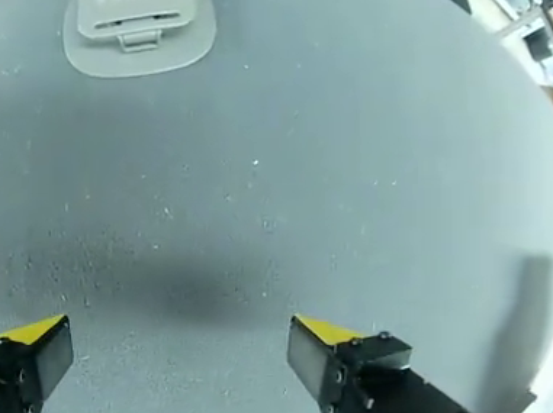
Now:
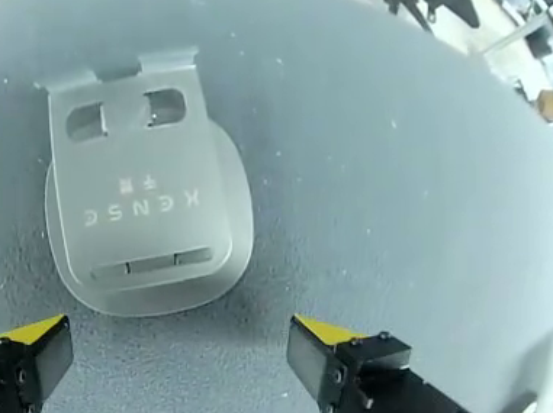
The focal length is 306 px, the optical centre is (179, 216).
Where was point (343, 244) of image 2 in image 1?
[294, 49]
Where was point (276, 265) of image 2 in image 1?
[237, 52]
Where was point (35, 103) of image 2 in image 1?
out of view
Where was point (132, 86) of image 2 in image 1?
out of view
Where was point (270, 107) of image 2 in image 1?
out of view
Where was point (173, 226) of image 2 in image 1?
[156, 2]
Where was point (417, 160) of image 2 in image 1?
[358, 17]
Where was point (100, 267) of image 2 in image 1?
[102, 24]
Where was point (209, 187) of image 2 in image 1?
out of view
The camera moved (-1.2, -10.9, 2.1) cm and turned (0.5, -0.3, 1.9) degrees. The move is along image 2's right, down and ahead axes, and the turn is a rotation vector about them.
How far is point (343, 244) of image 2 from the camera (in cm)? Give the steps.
Same point in image 1: (294, 49)
Lens distortion: too large to triangulate
Depth ≈ 12.6 cm
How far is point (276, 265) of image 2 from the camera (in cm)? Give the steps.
Same point in image 1: (237, 52)
Lens distortion: too large to triangulate
Depth ≈ 12.5 cm
